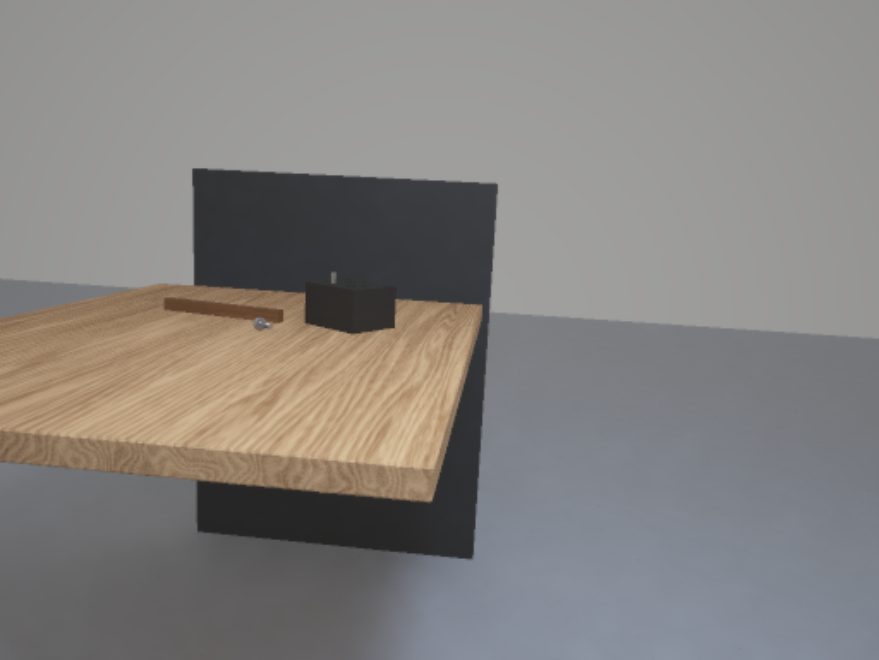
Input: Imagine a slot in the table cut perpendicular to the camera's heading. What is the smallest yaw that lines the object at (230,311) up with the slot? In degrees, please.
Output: ~18°.
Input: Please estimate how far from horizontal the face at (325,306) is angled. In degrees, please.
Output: ~90°.
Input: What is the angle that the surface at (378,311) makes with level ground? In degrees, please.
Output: ~90°.
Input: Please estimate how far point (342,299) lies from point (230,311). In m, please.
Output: ~0.204m.
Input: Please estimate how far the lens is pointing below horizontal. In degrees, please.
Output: ~11°.
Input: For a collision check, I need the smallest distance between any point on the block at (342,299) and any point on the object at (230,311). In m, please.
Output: ~0.035m.
